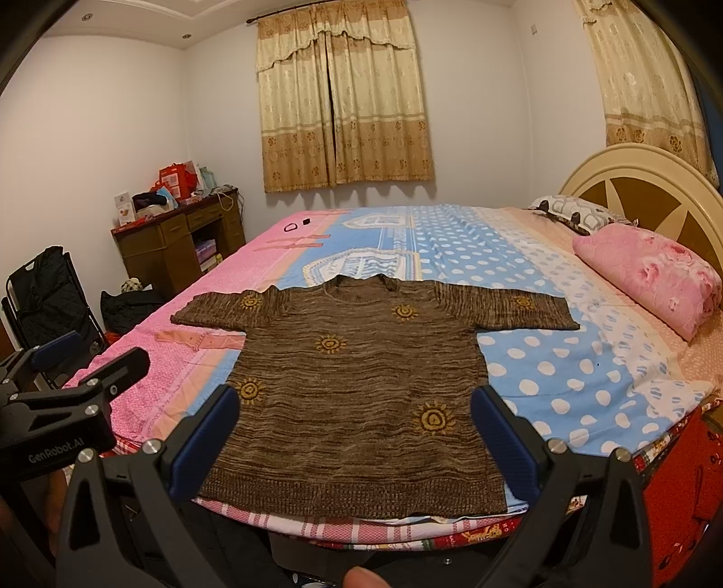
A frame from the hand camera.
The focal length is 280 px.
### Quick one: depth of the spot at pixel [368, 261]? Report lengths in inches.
That's 31.8 in.

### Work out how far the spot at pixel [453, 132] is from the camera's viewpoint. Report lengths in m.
Depth: 1.953 m.

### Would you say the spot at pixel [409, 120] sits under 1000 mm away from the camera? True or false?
False.

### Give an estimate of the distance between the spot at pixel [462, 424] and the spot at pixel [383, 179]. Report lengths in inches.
Straight line: 90.5 in.

